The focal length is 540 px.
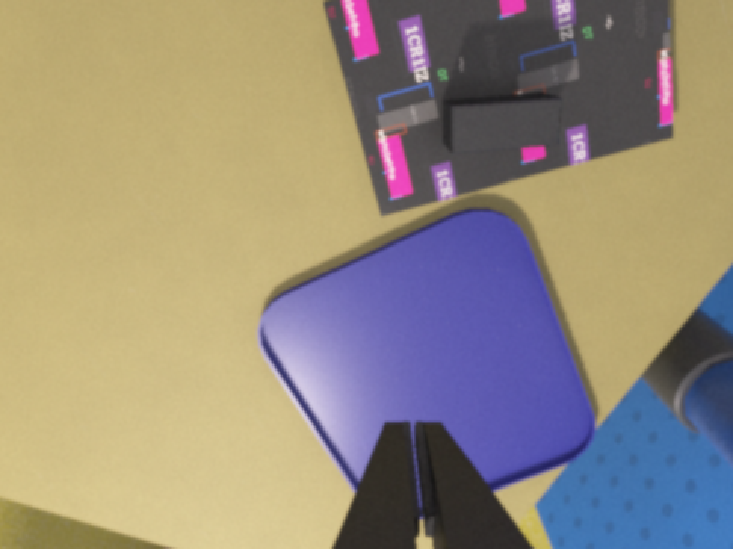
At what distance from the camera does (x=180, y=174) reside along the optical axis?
400 millimetres

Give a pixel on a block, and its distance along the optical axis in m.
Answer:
(501, 123), 0.340 m

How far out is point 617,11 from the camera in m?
0.352

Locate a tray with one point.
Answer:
(434,351)

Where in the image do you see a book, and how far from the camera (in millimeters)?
(511, 41), 357 millimeters

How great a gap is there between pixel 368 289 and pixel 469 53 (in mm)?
191

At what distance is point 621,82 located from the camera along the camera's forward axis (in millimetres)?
370

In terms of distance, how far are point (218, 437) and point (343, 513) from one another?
0.499 feet

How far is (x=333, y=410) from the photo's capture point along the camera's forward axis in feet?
1.600

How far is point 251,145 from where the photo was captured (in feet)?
1.291

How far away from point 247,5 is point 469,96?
0.526 ft

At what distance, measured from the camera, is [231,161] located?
397mm

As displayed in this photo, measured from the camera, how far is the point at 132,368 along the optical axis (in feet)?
1.529

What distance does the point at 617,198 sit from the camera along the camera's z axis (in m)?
0.419

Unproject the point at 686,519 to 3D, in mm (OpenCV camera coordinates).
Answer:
(399, 306, 671)

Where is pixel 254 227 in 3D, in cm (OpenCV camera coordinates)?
(-8.7, -3.6, 41.9)
